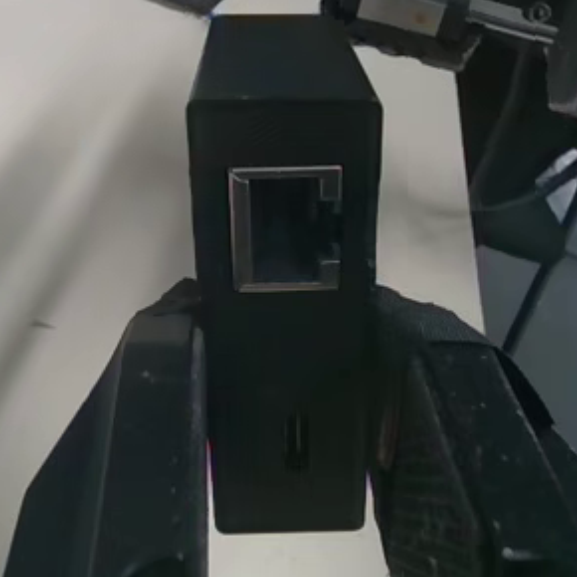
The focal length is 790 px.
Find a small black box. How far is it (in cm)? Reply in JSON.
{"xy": [285, 108], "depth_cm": 8.1}
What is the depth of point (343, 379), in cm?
9.0
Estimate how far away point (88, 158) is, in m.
0.312
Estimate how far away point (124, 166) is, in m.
0.318
